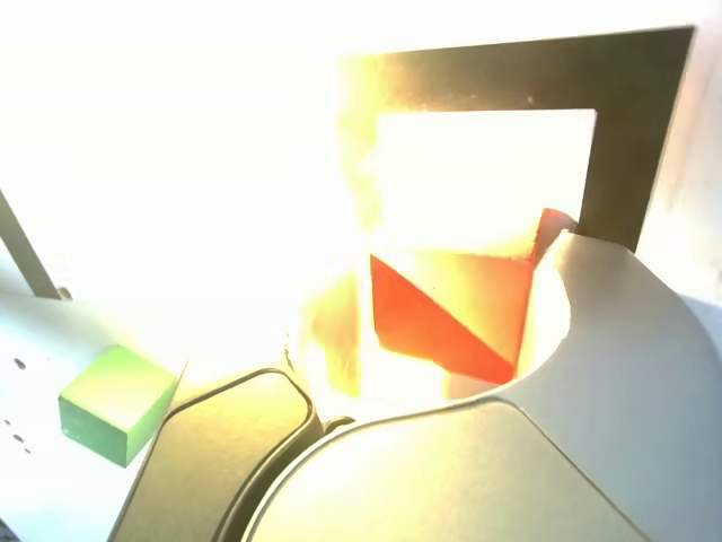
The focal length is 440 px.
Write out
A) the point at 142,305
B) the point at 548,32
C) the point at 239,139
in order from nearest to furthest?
the point at 548,32 → the point at 239,139 → the point at 142,305

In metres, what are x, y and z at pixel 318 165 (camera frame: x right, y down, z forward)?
(-0.013, -0.036, 0.151)

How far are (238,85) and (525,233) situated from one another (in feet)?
0.345

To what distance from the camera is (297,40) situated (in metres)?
0.131

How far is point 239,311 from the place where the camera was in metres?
0.200

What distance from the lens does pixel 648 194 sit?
0.407ft

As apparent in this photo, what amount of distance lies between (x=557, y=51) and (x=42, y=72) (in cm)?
18.0

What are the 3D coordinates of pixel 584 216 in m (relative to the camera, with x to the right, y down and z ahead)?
(0.069, -0.017, 0.132)

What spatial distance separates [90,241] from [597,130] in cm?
21.2

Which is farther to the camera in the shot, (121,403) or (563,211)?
(121,403)

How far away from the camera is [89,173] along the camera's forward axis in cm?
18.5

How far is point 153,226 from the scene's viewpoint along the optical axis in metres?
0.190

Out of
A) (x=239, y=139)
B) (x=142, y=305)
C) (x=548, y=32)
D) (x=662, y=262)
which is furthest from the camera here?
(x=142, y=305)

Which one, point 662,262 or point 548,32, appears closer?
point 548,32

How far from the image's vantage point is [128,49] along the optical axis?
5.89 inches

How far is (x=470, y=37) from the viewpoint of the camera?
0.386ft

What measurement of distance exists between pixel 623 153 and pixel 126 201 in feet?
0.604

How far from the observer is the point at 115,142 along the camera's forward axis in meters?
0.172

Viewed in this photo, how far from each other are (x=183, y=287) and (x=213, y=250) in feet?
0.104

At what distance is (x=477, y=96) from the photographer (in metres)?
0.125

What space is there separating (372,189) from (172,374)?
16.6 cm

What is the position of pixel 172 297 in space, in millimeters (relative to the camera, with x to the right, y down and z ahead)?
(-89, 12, 210)

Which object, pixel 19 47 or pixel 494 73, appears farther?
pixel 19 47
